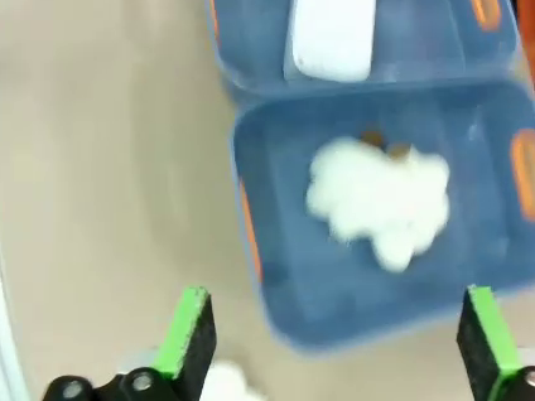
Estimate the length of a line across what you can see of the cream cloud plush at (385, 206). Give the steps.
Real span ≈ 12.7 cm
Edge pixels: (307, 194), (448, 217)
Apparent span = √((448 − 307)² + (217 − 194)²) = 143 px
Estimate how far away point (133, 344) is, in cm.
37.2
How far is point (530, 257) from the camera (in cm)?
41.0
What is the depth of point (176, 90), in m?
0.41
